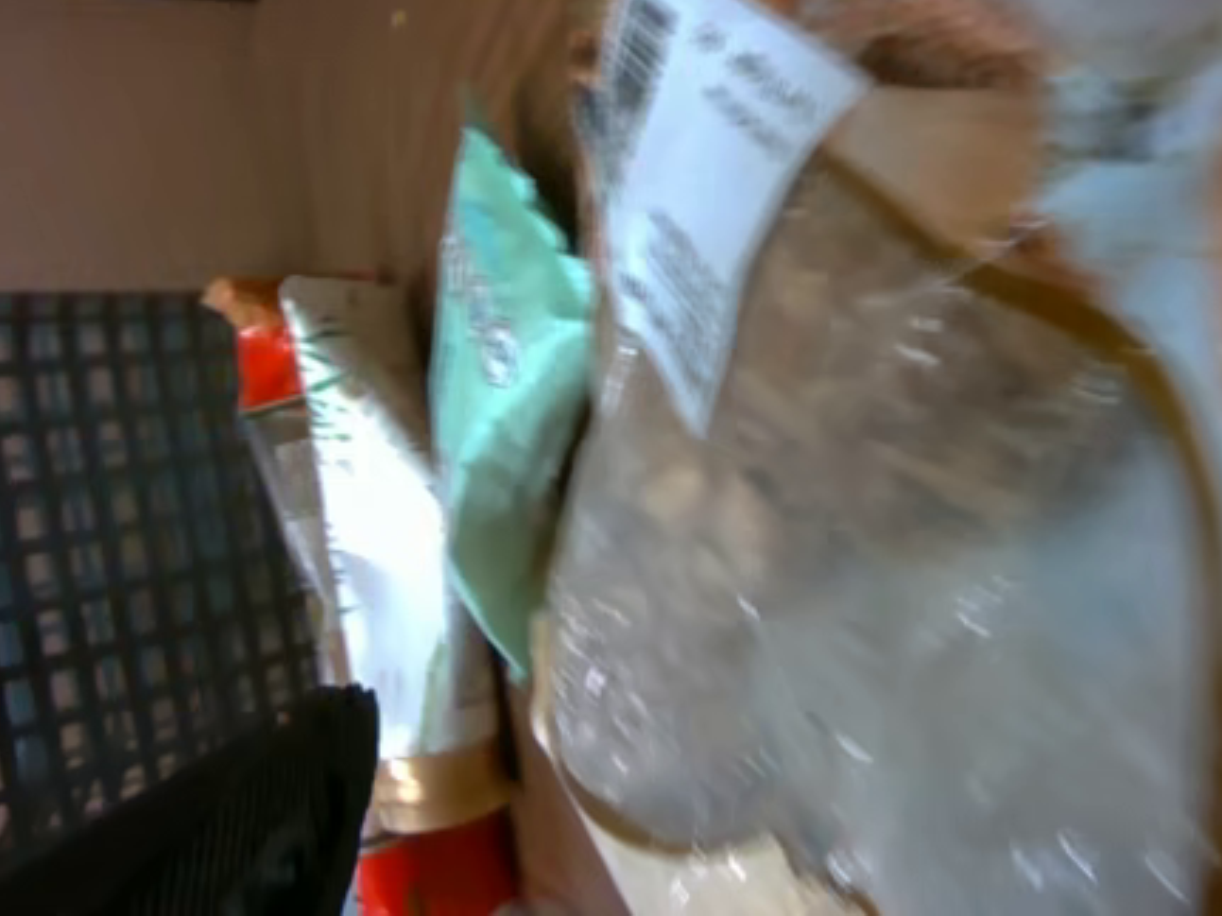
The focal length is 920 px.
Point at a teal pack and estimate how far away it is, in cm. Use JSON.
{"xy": [514, 302], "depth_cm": 19.5}
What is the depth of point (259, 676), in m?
0.634
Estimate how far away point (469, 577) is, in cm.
22.6
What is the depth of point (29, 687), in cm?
56.3
